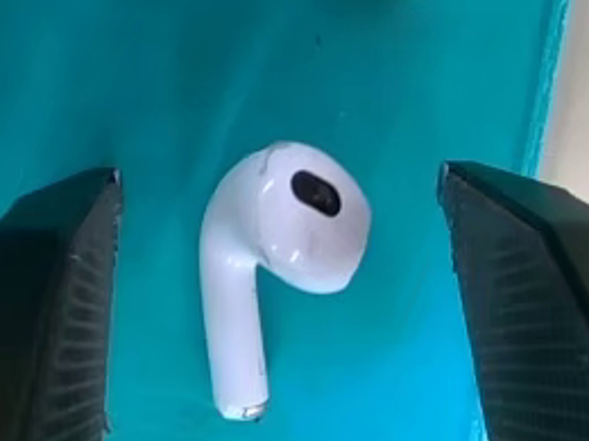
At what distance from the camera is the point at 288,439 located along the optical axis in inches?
5.32

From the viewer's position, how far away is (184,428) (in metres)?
0.134

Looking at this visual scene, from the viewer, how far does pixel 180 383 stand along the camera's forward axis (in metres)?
0.133

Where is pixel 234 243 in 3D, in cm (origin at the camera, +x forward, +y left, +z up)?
(11.8, 0.8, -0.3)

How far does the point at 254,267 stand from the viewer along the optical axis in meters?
0.124

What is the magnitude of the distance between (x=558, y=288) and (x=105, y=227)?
0.047 meters

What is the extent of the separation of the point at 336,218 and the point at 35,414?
0.052m

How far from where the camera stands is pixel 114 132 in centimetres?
12.8

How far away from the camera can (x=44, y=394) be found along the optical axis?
0.066 m

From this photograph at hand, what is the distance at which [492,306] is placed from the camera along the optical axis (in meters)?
0.093

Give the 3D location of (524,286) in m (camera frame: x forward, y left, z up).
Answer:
(0.082, -0.020, -0.006)

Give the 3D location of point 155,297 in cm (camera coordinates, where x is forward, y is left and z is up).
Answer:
(13.1, 2.0, -1.1)

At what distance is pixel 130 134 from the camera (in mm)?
129

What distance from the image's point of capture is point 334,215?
10.9 centimetres

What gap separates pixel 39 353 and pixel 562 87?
0.314 ft
